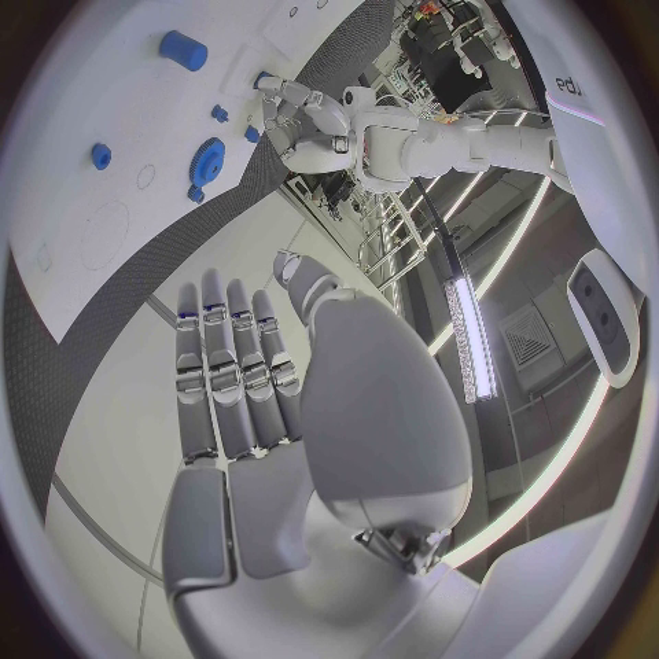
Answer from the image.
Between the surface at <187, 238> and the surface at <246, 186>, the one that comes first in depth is the surface at <187, 238>.
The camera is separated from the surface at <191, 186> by 8.2 in.
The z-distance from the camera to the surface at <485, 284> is 55.3 in.
